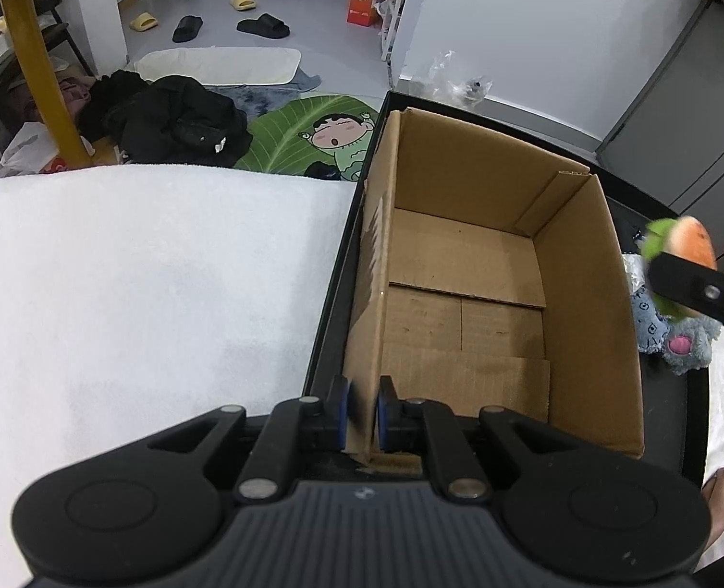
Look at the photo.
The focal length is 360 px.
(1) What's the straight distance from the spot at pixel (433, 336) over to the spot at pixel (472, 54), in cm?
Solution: 109.3 centimeters
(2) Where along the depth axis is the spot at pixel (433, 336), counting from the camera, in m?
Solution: 0.231 meters
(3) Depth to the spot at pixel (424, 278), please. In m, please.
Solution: 0.244 meters
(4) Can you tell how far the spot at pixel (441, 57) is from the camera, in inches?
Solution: 34.1 inches
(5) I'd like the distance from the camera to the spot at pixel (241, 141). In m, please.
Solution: 0.806 meters
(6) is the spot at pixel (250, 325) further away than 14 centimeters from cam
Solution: yes
